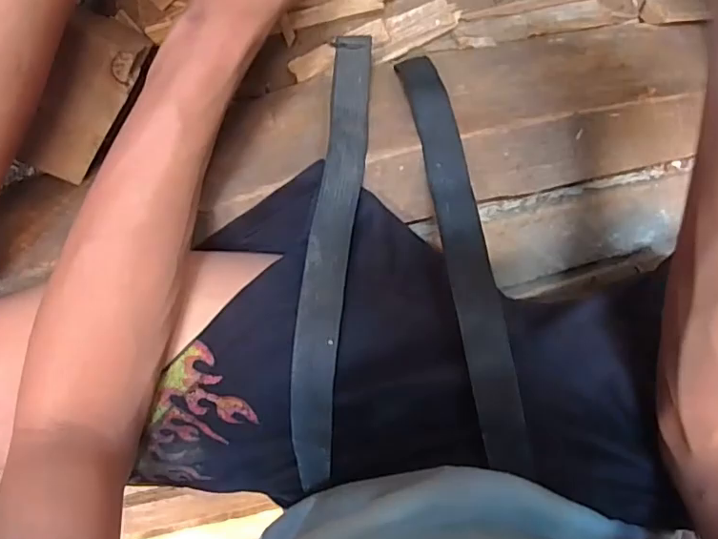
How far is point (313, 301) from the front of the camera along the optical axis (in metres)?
0.324

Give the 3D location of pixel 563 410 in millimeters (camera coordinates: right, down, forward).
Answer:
(116, 79, 312)

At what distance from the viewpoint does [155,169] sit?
274mm

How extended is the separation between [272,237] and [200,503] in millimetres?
390

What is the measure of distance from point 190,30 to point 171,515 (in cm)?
52.7

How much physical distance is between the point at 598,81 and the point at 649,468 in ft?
0.850

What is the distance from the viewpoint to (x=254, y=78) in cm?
42.2

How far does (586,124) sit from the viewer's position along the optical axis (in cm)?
35.5

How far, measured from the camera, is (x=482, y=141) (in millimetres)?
353

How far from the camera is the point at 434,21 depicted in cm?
41.1

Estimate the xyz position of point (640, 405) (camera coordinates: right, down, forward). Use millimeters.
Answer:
(165, 77, 310)

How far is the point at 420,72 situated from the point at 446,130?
0.192 feet

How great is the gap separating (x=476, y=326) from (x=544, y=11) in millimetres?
271

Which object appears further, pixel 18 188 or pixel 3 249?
pixel 18 188

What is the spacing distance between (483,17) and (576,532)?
1.194ft

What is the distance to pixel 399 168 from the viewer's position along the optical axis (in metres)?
0.356

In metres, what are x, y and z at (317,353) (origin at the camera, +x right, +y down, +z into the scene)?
(-0.023, 0.046, 0.319)

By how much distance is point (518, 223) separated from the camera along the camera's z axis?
0.409m

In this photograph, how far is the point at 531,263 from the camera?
440 millimetres

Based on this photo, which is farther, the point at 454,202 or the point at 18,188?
the point at 18,188
